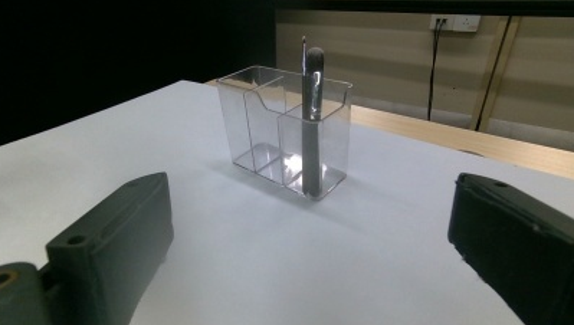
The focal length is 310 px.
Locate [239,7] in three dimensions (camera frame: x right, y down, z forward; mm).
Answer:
(-175, -566, 1142)

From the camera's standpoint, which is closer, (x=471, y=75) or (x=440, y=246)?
(x=440, y=246)

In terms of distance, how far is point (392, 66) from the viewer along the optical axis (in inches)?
55.88

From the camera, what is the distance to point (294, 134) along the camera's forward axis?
0.274 meters

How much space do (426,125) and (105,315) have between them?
1.549 feet

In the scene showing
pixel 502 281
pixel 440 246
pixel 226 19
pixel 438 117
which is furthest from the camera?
pixel 438 117

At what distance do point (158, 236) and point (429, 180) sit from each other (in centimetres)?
29.6

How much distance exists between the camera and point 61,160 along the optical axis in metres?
0.401

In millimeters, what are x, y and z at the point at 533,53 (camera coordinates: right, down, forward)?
(878, -388, 1122)

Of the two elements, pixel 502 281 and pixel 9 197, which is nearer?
pixel 502 281

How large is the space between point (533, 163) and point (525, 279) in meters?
0.377

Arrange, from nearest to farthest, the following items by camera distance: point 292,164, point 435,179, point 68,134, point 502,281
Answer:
point 502,281 → point 292,164 → point 435,179 → point 68,134

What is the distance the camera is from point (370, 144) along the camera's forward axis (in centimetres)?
38.4

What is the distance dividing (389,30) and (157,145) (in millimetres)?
1243

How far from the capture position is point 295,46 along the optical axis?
1656mm

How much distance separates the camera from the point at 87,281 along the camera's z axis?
5.7 centimetres

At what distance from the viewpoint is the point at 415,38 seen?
1305 millimetres

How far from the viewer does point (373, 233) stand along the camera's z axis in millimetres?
263

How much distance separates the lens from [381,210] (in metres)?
0.285

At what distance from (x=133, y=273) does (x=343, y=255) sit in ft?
0.652

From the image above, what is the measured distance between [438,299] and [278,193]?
6.51 inches

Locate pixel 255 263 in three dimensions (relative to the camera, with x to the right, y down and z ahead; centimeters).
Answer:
(-2.5, 8.0, 24.4)

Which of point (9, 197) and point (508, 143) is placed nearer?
point (9, 197)
